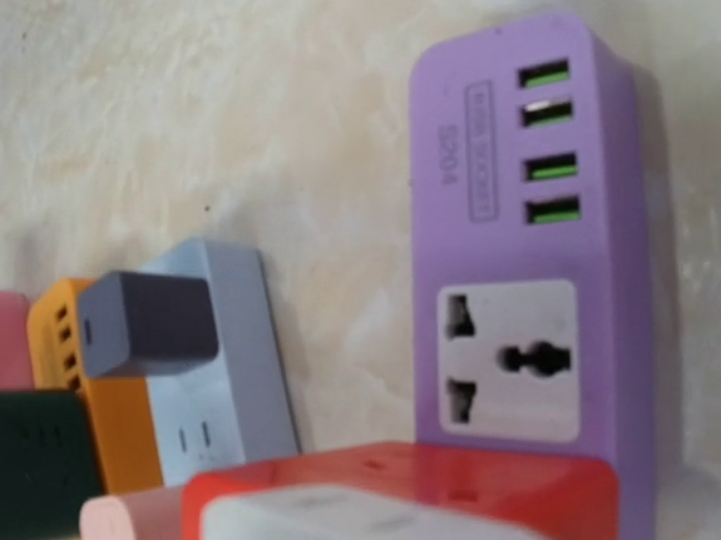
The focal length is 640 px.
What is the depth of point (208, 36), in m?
0.260
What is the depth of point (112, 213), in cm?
29.0
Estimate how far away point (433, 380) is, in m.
0.148
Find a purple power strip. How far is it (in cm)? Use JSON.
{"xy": [532, 275], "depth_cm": 13.6}
